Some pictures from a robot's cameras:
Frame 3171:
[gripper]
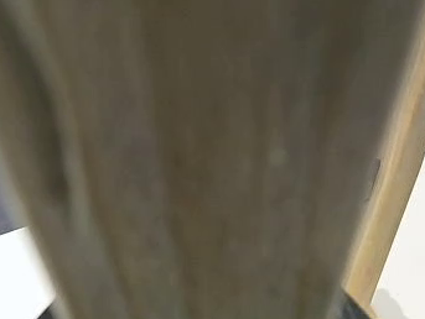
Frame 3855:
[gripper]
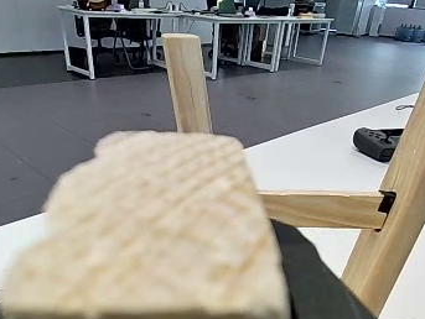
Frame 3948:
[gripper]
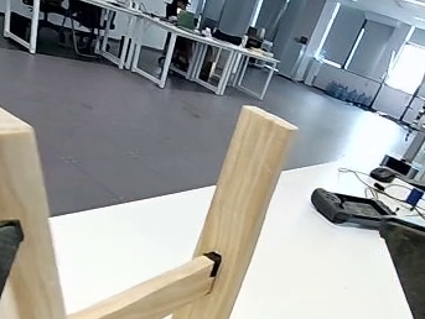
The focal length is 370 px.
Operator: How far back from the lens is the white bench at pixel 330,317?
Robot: About 18.1 in
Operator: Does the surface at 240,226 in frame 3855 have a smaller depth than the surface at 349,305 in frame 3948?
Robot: Yes
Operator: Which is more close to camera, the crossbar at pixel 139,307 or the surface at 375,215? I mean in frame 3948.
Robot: The crossbar at pixel 139,307
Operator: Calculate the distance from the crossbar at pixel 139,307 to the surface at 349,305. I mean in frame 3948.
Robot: About 16.5 in
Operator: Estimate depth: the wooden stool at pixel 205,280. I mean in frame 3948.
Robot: About 8.3 in
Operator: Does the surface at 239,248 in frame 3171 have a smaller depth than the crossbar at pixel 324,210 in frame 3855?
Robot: Yes
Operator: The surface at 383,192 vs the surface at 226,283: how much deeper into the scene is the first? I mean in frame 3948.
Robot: About 30.8 in
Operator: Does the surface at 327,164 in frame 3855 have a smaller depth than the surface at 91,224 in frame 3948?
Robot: No
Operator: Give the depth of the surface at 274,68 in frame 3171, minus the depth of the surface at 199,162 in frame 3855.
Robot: -1.0 in
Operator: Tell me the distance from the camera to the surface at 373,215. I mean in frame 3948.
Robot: About 31.0 in
